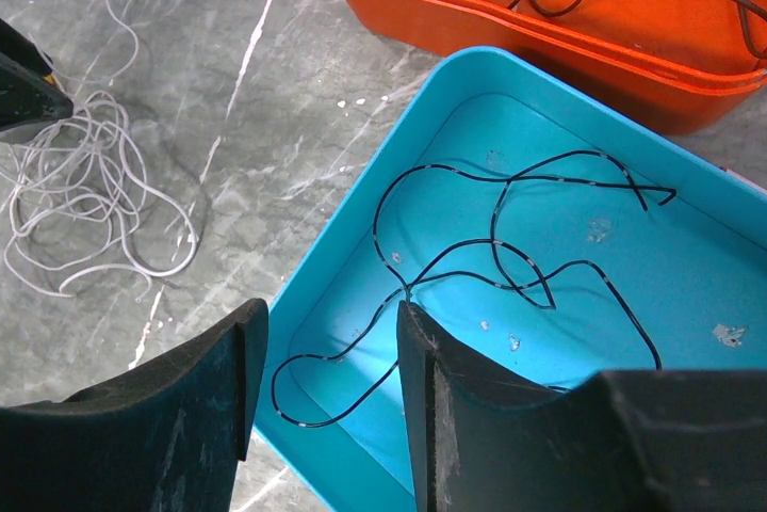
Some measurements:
- the teal bin at (694, 256) lateral side vs the fingertips: right
- the teal bin at (694, 256) approach depth from fingertips (centimetres): 4.0
- the orange bin at (671, 90) left or right of hand: right
- forward gap from the jaw tips along the tool axis to the orange bin at (671, 90) (centimetres): 6.2
